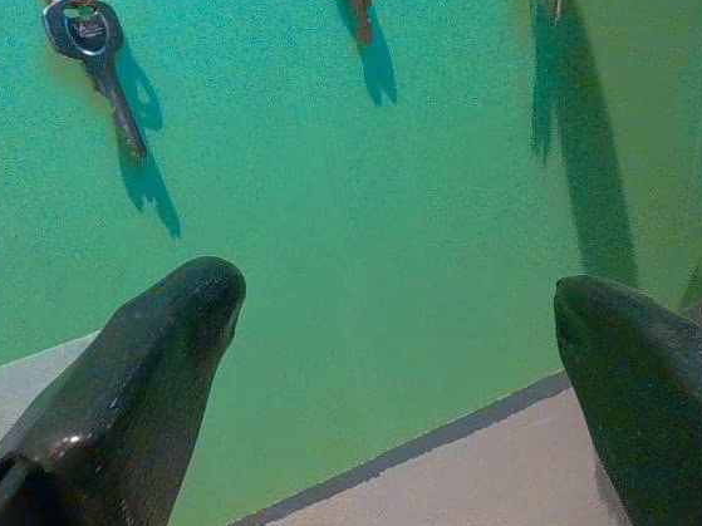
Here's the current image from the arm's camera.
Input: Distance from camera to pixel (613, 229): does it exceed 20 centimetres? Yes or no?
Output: Yes
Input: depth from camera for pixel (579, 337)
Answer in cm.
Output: 9.3 centimetres
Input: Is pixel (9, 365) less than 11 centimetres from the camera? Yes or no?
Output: No
